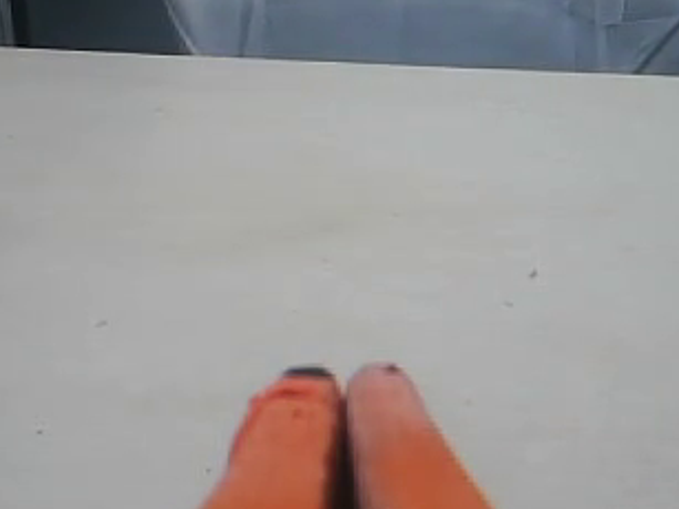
1. Give the depth of point <259, 485> relative to the camera. In millimetres, please.
The camera is 91 millimetres from point <259, 485>.
2. Checking: how far is point <640, 240> from point <421, 136>? In millimetres, please.
Around 139 millimetres.
3. So which is further, point <421, 136> or point <640, 240>?
point <421, 136>
4. Distance of point <144, 127> relative to point <306, 233>? In millimetres, please.
~138 millimetres
5. Please give distance of point <443, 505> from point <259, 485>. In millimetres, please.
It comes to 15 millimetres.
6. Need the farther of point <443, 505> and point <306, 233> from the camera.
My answer is point <306, 233>.
